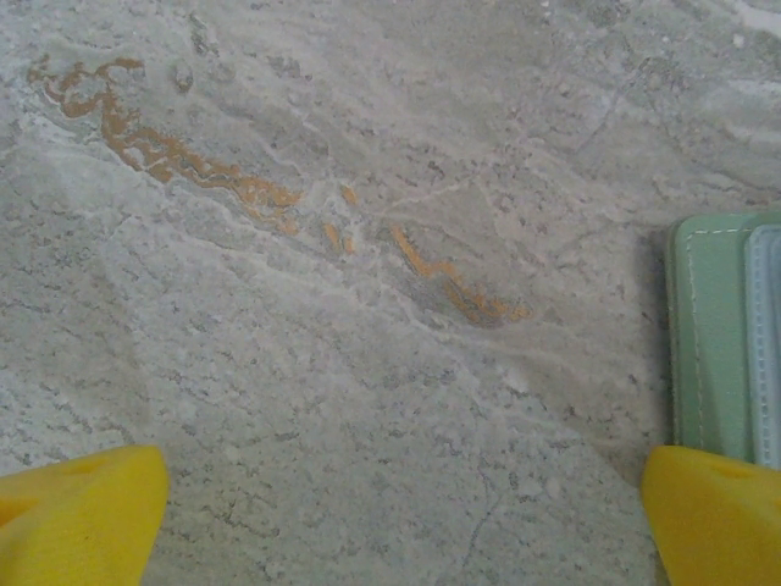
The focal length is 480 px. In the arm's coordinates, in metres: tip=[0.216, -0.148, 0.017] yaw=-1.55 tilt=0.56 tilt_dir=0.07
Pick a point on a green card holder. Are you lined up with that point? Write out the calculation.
Green card holder: pixel (705, 244)
Going straight down, the gripper lands at: (404, 467)
Error right in the image ≈ 0.059 m
Error up in the image ≈ 0.044 m
Image right, in the arm's axes = (cos(yaw), sin(yaw)) = (cos(-1.55), sin(-1.55)) = (0.021, -1.000)
Image up, in the arm's axes = (-sin(yaw), cos(yaw)) = (1.000, 0.021)
Move = error right * image right + error up * image up = 0.059 * (0.021, -1.000) + 0.044 * (1.000, 0.021) = (0.045, -0.058) m
Target = tip + move = (0.216, -0.148) + (0.045, -0.058) = (0.261, -0.206) m
Length of the move = sqrt(0.045^2 + (-0.058)^2) = 0.073 m
Lined up (within 0.02 m)? 0.073 >= 0.02, so no
